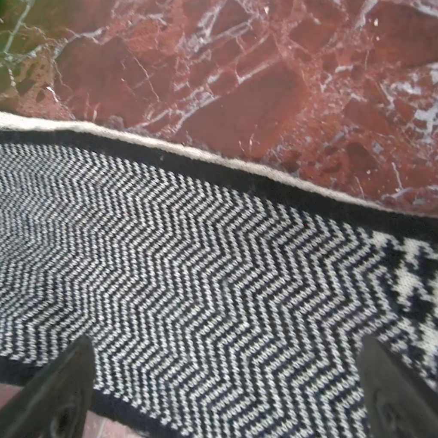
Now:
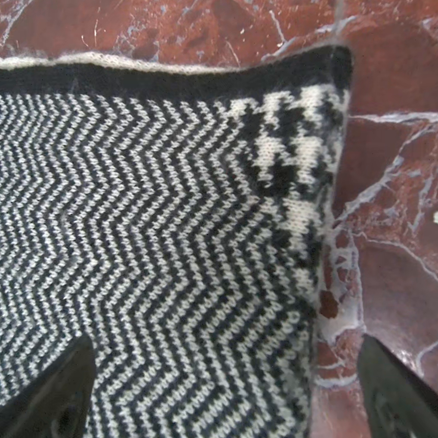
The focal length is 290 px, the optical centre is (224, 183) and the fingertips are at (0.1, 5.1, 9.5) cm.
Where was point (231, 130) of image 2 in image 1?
[373, 254]
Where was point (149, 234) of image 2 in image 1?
[296, 316]
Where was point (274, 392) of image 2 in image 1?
out of view
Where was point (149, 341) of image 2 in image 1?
[289, 400]
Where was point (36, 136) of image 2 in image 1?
[210, 215]
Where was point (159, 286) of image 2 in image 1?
[302, 359]
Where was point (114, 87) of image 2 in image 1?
[280, 197]
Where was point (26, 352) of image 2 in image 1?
[179, 380]
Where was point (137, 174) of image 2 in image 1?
[289, 266]
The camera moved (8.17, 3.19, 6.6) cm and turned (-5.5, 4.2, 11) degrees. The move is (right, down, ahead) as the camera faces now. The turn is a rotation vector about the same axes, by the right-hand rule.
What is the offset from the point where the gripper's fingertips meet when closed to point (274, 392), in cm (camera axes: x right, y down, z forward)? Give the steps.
Same point in image 1: out of view, so can't triangulate
Depth by eye ≈ 13.9 cm
Right of the camera ≈ 2.4 cm
Down from the camera ≈ 9.4 cm
Offset = (right, down, depth) − fingertips = (2.4, 9.4, 13.9) − (0.1, 5.1, 9.5) = (2.3, 4.3, 4.4) cm
Would the fingertips close on that exact spot? no
